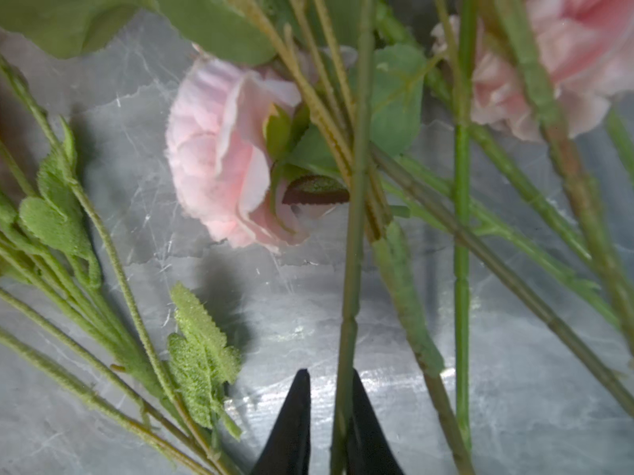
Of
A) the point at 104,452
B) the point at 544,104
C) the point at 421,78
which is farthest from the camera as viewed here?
the point at 104,452

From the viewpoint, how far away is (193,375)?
0.439 ft

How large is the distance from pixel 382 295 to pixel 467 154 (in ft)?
0.21

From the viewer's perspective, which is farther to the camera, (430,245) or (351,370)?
(430,245)

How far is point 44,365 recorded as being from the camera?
0.16 meters

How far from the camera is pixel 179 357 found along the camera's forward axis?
0.437 feet

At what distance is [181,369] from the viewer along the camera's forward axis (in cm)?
13.3

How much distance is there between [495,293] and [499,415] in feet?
0.17

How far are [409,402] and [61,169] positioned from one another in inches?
7.62

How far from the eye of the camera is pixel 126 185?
0.14 meters

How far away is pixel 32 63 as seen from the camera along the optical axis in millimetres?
144

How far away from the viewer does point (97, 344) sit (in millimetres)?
157

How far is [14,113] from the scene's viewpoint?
150 millimetres

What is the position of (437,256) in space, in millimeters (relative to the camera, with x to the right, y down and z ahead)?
(52, 8, 113)

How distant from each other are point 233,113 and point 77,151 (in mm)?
133

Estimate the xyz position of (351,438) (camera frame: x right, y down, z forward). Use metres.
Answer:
(0.009, 0.046, 0.066)

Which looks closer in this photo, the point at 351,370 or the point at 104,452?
the point at 351,370
